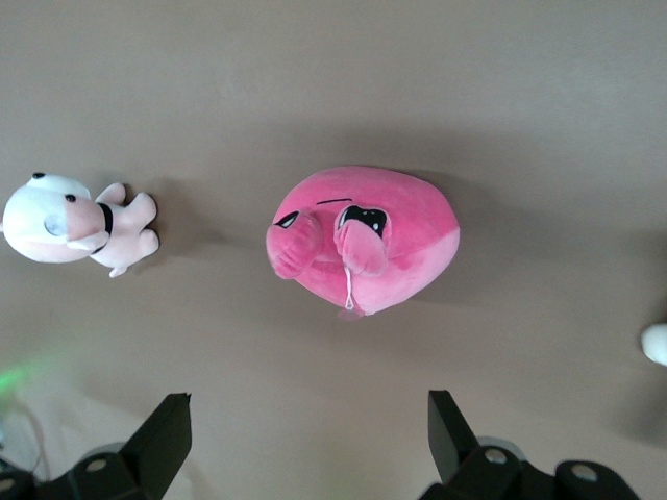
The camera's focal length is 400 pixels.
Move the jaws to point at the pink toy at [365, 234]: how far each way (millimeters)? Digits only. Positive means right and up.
+33, +57
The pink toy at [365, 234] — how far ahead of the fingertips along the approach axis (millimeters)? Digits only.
135
